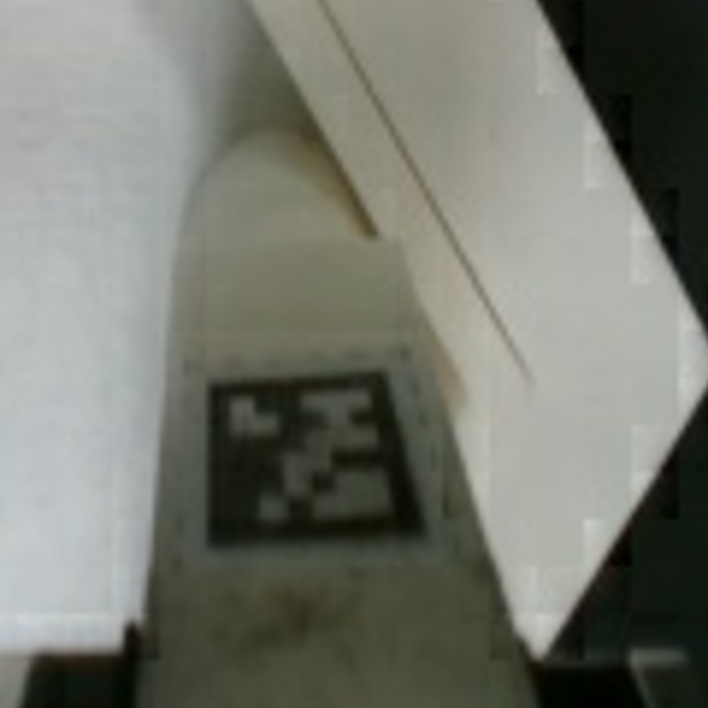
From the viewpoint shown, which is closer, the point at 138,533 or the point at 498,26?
the point at 498,26

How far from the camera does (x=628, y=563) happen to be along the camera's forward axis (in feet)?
0.59

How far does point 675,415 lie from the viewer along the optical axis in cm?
14.4

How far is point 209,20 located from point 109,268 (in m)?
0.03

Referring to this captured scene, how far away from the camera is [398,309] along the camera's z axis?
0.10 m

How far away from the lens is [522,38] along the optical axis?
0.417 feet

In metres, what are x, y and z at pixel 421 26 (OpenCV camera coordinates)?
(0.009, -0.025, 0.124)

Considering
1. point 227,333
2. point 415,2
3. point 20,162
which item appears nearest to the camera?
point 227,333

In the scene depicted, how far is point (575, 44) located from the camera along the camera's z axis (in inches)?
6.21

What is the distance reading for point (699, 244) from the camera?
6.67 inches

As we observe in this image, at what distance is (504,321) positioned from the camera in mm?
136

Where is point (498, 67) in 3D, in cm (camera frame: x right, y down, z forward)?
(2.0, -2.2, 12.7)

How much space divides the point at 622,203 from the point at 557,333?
0.01m

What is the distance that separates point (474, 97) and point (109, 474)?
73mm

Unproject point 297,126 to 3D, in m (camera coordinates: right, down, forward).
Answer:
(-0.009, -0.021, 0.150)

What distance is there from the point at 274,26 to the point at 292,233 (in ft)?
0.05

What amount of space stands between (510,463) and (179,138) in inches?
2.31

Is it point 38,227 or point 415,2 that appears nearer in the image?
point 415,2

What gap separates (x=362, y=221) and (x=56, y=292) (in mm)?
53

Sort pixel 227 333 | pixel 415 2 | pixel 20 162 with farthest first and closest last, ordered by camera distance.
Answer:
pixel 20 162
pixel 415 2
pixel 227 333

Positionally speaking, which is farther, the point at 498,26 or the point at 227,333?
the point at 498,26

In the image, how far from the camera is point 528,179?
0.432ft

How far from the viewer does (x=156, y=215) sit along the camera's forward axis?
0.15 metres
